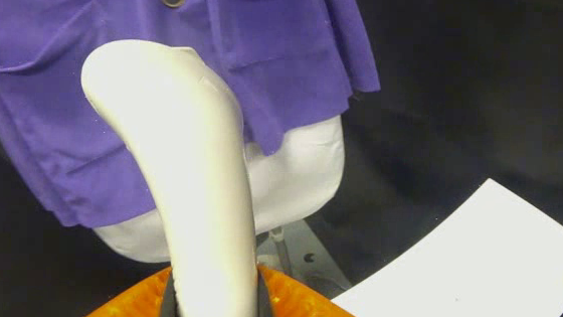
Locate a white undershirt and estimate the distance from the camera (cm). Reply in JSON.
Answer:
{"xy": [300, 172], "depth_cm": 38.2}

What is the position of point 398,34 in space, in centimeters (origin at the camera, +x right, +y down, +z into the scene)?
(29.3, -32.3, 70.1)

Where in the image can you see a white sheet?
[476,278]

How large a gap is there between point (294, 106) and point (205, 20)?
0.14m

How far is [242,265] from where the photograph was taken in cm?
11.6

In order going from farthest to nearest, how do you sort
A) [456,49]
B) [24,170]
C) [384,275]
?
[456,49] > [384,275] > [24,170]

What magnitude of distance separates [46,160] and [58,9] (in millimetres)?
178

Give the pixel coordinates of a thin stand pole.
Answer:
(279, 253)

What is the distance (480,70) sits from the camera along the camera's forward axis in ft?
1.91

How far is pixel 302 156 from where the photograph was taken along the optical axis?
37.3 cm

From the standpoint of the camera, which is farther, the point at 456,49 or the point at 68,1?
the point at 456,49

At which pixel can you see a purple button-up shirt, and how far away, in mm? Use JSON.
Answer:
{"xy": [124, 6], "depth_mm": 234}

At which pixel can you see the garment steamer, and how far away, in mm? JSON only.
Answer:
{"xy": [189, 157], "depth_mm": 111}

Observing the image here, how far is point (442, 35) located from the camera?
0.61 metres

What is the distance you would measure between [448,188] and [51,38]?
926 mm

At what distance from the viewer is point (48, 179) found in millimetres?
294

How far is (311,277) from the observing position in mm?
1250

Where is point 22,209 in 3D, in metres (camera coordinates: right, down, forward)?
(-0.353, 0.094, 0.352)

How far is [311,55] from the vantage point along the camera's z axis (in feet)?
1.07

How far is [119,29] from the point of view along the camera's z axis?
24.5 centimetres

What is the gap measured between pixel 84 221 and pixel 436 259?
56.5cm

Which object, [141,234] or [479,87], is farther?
[479,87]
